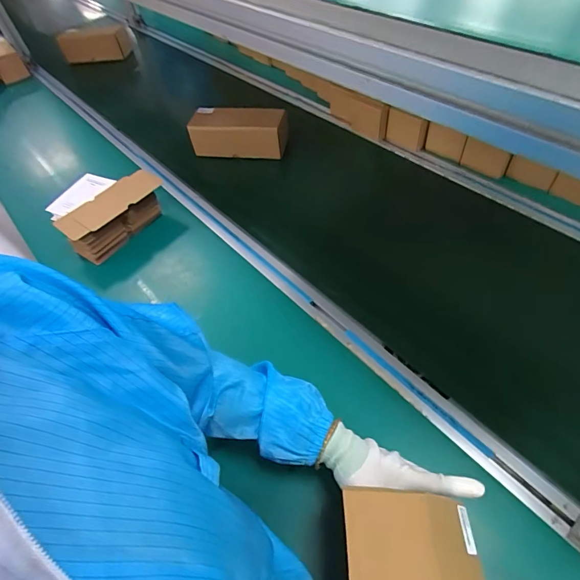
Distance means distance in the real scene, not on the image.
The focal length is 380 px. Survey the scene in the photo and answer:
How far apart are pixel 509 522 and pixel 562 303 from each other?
0.507 meters

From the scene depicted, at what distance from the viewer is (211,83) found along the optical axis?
1490 millimetres

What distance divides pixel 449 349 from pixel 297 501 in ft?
2.132

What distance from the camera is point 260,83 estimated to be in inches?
47.13

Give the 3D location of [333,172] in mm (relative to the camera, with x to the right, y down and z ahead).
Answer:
(109, -294, 944)

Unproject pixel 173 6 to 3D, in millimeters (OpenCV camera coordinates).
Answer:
(-151, -367, 490)

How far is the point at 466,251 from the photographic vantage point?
83.3 cm

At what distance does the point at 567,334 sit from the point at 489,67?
2.454ft

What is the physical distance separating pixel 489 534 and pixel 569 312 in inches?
20.59

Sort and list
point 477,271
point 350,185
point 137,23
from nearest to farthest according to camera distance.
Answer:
point 477,271 < point 350,185 < point 137,23

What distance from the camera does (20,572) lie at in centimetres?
12.3

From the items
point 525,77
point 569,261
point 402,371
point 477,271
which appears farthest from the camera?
point 477,271

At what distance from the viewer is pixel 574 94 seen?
22.5 centimetres

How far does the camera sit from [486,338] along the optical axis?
91.5 centimetres

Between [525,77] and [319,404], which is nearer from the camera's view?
[525,77]

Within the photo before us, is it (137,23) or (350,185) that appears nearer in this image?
(350,185)

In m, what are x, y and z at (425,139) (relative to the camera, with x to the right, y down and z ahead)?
(0.315, -0.350, 0.881)

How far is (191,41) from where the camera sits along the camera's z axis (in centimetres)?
141.0

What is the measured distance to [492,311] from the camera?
879mm

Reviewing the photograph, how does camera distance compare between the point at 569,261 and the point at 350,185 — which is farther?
the point at 350,185

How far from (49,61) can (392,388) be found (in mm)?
1820

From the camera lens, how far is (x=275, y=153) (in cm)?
91.4

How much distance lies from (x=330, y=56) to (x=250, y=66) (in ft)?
3.394
